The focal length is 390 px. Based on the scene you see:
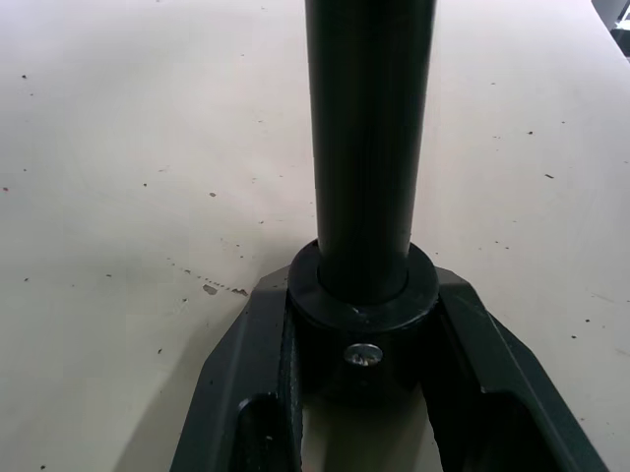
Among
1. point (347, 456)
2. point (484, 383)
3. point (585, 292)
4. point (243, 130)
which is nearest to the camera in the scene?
point (484, 383)

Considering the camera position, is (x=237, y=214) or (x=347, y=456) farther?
(x=237, y=214)

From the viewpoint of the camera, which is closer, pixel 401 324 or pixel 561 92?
pixel 401 324

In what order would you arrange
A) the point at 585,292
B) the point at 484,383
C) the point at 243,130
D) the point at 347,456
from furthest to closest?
the point at 243,130 → the point at 585,292 → the point at 347,456 → the point at 484,383

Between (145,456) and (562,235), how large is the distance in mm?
129

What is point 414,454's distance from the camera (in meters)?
0.079

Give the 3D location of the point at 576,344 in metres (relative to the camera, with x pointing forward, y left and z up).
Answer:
(0.094, -0.065, -0.027)

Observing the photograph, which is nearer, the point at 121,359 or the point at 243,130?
the point at 121,359

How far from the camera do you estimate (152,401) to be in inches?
3.29

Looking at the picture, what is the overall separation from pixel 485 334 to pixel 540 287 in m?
0.055

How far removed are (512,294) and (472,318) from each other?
0.151 feet

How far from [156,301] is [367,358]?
61mm

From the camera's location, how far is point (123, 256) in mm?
111

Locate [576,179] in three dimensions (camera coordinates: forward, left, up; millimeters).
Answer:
(141, -97, 21)

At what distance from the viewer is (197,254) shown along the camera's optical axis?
11.2cm

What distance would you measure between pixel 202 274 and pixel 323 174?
0.060 meters

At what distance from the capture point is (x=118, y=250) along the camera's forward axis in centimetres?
11.2

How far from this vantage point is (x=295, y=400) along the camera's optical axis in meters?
0.065

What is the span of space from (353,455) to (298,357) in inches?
1.02

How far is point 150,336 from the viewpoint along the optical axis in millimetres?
94

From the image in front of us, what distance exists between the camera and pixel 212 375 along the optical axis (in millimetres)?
61

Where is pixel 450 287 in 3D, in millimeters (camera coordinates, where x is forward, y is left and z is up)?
(75, -26, -10)

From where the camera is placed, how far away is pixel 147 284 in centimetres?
10.5
